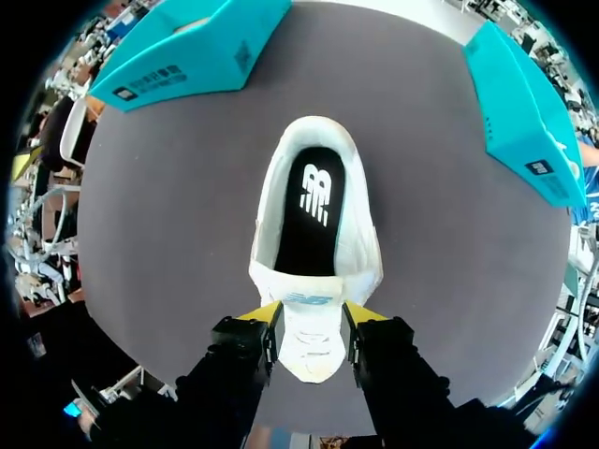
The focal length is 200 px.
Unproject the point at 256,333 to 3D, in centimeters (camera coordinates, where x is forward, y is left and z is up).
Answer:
(7.5, 2.5, -4.5)

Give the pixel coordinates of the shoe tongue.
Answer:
(308,300)

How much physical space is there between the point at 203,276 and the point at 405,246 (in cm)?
28.0

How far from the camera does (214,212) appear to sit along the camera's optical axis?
9.47 inches

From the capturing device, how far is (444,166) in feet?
0.741

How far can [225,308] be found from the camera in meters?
0.247

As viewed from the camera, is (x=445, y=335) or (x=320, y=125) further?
(x=445, y=335)

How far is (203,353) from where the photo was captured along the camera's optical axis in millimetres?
254

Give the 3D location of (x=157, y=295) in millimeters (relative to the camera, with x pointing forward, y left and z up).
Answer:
(253, 275, -115)

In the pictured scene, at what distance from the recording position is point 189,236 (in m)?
0.244

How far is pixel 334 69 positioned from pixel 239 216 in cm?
25.8

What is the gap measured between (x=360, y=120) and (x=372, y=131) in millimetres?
22

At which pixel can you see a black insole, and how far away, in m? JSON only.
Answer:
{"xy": [314, 206], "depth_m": 0.192}

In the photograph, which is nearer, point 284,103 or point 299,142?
point 299,142

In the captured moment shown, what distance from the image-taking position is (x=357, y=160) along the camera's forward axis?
136 millimetres

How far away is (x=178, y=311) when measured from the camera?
25.2 centimetres

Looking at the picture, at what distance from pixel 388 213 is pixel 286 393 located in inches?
13.18

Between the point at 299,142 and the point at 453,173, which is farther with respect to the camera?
the point at 453,173

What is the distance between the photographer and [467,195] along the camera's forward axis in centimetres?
22.6
